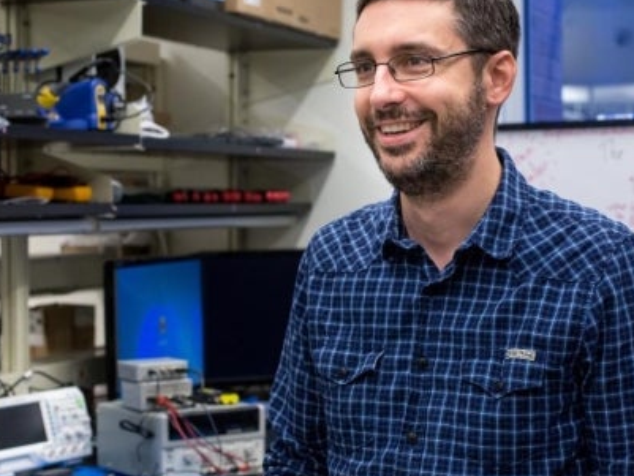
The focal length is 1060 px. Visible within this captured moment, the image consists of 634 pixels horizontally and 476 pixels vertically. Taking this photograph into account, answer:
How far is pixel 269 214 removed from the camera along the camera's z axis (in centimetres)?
339

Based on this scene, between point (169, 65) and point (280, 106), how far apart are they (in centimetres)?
43

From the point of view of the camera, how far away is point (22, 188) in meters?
2.41

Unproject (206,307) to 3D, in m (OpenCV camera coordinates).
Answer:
(-0.33, 0.21, 3.17)

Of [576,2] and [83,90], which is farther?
[576,2]

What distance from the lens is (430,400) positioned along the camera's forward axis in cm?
134

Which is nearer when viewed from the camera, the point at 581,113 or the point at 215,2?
the point at 215,2

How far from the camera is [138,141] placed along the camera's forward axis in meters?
2.64

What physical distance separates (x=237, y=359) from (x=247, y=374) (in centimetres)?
5

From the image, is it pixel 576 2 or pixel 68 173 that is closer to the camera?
pixel 68 173

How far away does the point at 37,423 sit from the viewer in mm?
2573

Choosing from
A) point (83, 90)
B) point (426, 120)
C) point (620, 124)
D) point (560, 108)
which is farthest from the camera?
point (560, 108)

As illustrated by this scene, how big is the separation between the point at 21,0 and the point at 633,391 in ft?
6.64

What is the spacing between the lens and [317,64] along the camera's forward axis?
11.8ft

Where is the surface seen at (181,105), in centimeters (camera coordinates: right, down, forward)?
(-48, -47, 373)

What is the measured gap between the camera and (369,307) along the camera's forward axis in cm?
143

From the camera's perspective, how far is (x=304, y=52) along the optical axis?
11.8ft

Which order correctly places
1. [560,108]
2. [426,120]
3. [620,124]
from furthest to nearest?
1. [560,108]
2. [620,124]
3. [426,120]

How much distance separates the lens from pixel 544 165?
122 inches

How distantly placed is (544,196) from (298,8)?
6.54 ft

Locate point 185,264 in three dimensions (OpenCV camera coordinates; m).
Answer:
(-0.39, 0.08, 3.12)

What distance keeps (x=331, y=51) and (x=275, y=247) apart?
69 cm

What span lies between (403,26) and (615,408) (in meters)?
0.52
